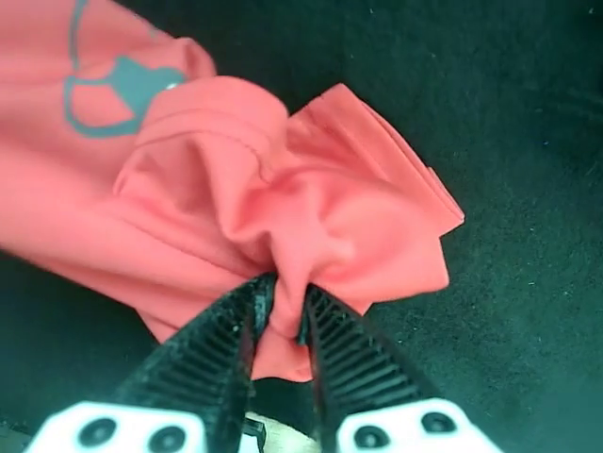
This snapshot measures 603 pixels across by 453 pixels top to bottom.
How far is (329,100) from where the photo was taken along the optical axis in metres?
0.17

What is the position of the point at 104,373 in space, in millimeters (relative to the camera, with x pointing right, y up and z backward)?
(-109, -76, -222)

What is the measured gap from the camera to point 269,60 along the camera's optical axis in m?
0.18

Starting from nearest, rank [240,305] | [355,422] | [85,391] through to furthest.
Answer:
[355,422] < [240,305] < [85,391]

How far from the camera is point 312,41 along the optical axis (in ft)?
0.59

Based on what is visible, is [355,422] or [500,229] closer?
[355,422]

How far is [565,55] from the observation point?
0.596 feet

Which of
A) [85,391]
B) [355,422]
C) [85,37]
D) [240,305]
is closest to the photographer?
[355,422]

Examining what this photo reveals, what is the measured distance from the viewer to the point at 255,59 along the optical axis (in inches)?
7.19

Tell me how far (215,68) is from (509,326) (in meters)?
0.19

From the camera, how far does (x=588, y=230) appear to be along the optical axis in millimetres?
201

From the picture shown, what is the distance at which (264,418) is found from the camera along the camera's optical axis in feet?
0.76

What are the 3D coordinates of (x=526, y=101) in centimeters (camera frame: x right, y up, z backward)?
(9.3, 5.5, -18.6)

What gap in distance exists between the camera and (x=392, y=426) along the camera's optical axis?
0.248 ft

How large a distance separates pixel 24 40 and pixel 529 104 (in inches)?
8.10

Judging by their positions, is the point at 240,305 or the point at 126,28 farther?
the point at 126,28

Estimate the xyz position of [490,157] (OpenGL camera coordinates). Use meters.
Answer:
(0.080, 0.031, -0.193)

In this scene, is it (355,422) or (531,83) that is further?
(531,83)

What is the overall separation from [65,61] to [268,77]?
78 millimetres

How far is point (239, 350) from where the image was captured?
10.1 cm

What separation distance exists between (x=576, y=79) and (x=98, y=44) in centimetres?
19.6

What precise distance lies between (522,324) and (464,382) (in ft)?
0.14

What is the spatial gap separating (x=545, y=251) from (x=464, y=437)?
159 millimetres
